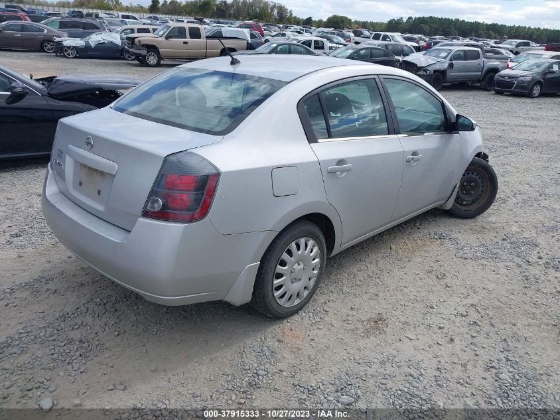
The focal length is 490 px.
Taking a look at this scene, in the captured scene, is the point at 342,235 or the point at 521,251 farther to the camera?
the point at 521,251

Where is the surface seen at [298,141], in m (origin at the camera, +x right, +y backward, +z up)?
(0.12, -3.17, 0.44)

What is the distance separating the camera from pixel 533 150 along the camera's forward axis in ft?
30.1

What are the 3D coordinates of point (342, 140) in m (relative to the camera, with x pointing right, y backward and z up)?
(0.44, -3.50, 0.49)

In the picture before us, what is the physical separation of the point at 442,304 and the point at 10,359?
2911 mm

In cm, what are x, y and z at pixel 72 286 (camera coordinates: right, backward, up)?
(-154, -368, -57)

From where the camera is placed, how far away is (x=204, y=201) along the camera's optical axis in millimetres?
2652

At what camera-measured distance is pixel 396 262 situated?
4341 mm

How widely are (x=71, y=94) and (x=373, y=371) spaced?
5.42m

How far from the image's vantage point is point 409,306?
12.0 feet

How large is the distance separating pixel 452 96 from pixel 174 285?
1704 centimetres

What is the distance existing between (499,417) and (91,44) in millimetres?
24064

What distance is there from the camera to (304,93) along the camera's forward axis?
332cm

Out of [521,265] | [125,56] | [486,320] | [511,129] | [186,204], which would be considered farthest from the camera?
[125,56]

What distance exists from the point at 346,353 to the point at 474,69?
19.3m

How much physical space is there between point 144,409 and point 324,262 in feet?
5.13

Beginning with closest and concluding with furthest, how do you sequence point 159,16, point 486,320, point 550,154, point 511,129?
point 486,320 < point 550,154 < point 511,129 < point 159,16

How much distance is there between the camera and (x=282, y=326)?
335cm

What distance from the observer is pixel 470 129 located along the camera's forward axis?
182 inches

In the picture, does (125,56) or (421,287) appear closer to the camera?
(421,287)

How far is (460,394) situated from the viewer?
2817mm

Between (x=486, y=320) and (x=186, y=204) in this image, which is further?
(x=486, y=320)

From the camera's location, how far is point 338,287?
12.8 feet
